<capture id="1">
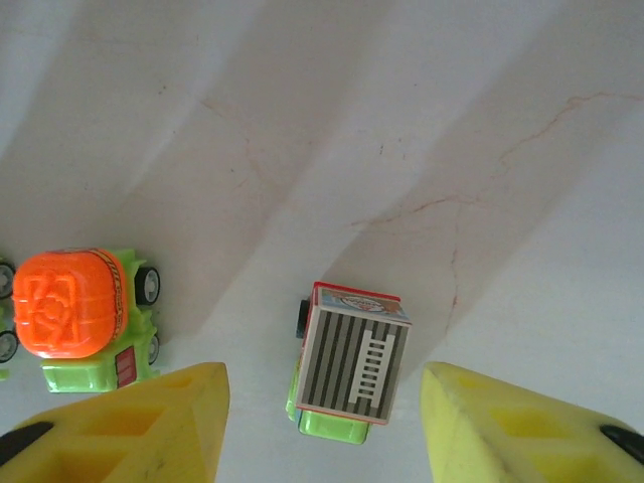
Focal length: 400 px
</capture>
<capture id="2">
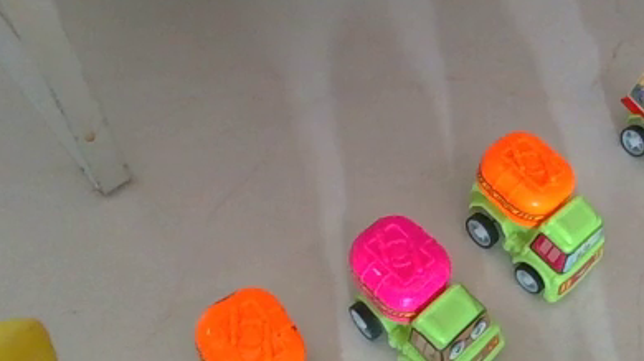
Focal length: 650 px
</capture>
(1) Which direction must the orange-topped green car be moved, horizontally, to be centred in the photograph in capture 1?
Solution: Right
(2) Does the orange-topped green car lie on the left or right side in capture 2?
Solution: Right
